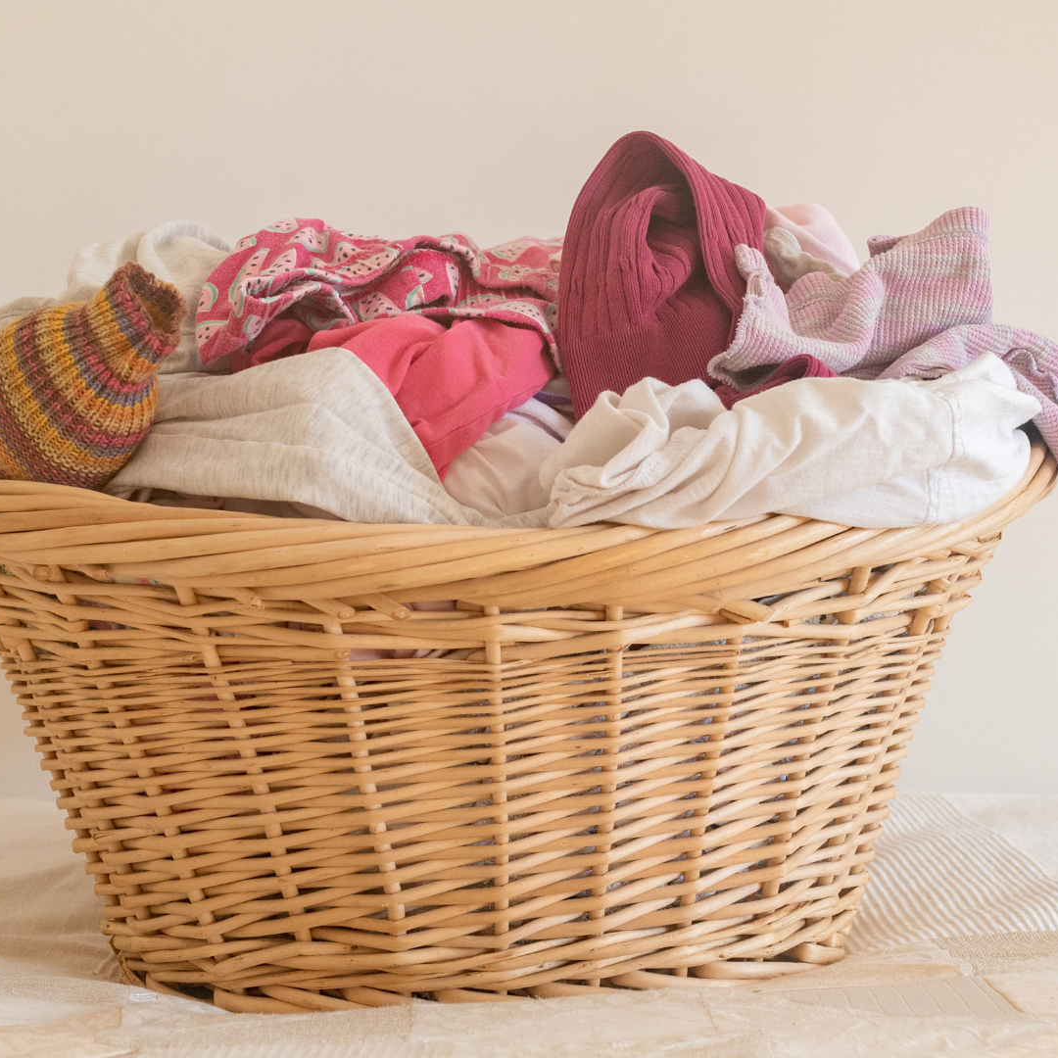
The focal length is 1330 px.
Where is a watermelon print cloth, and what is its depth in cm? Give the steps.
Location: (366, 283)
Opposite edges: (202, 294), (558, 275)
Span in pixels = √((558 − 202)² + (294 − 275)²) = 357 px
True span ≈ 18.3 cm
Distance from the camera = focal length × true span ÷ span in pixels = 1330 × 18.3 ÷ 357 = 68.2 cm
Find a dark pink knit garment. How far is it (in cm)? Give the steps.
Location: (649, 267)
Opposite edges: (589, 408), (687, 155)
Span in pixels = √((687 − 589)² + (408 − 155)²) = 271 px
True span ≈ 13.6 cm
Distance from the camera = focal length × true span ÷ span in pixels = 1330 × 13.6 ÷ 271 = 66.7 cm
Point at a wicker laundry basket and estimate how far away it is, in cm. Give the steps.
Location: (454, 729)
Opposite edges: (21, 700), (895, 757)
Span in pixels = √((895 − 21)² + (757 − 700)²) = 876 px
True span ≈ 37.0 cm
Distance from the camera = focal length × true span ÷ span in pixels = 1330 × 37.0 ÷ 876 = 56.2 cm
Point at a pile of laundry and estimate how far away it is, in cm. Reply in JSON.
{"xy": [523, 367], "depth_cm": 62.7}
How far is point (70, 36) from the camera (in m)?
0.93
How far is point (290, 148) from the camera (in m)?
0.94
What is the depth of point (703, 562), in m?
0.51
